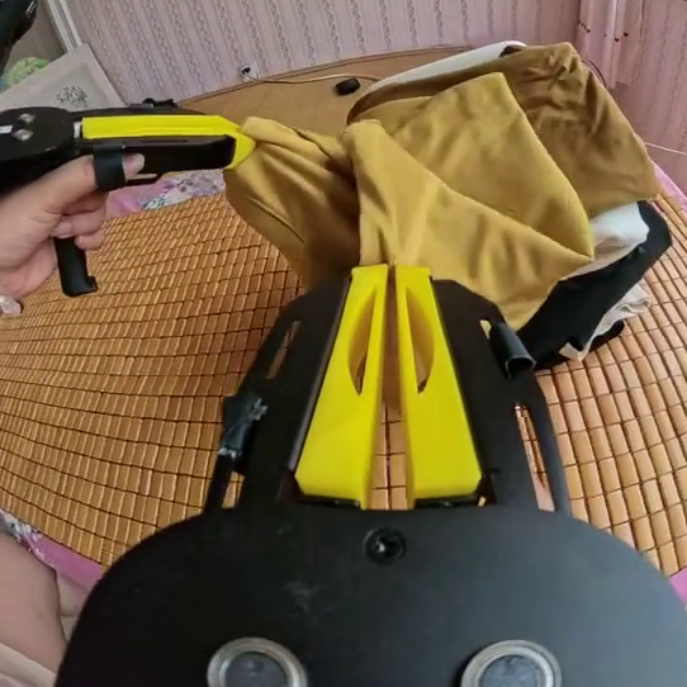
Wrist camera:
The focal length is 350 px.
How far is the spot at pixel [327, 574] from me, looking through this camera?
4.9 centimeters.
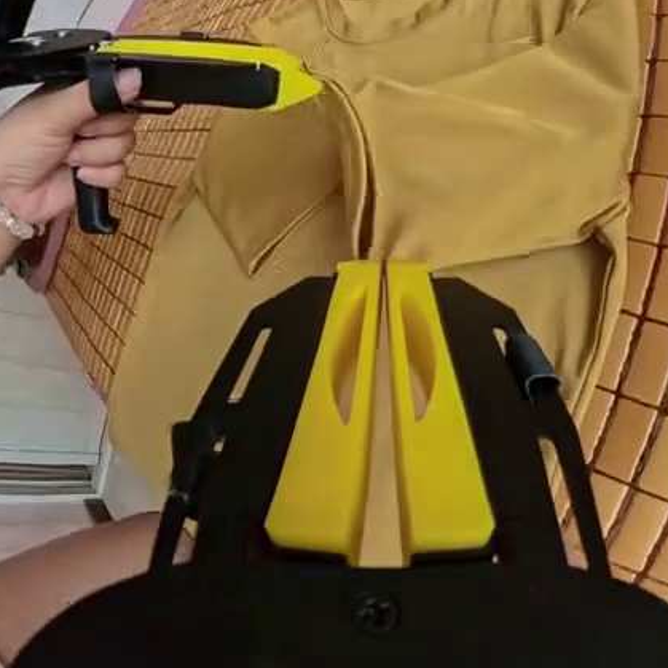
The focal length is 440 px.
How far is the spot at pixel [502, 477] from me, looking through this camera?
6.7 centimeters.
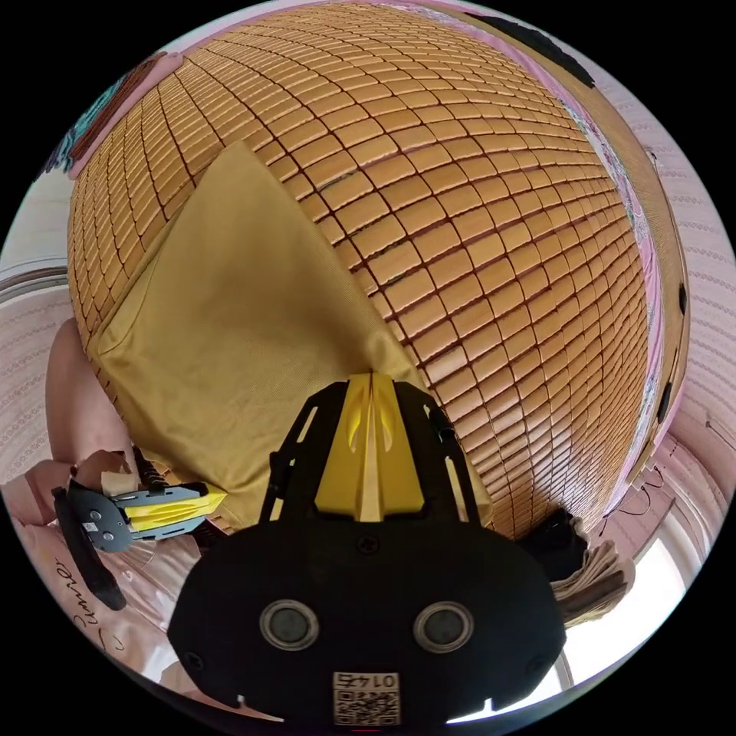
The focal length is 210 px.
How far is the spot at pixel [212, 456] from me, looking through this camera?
15.8 centimeters.
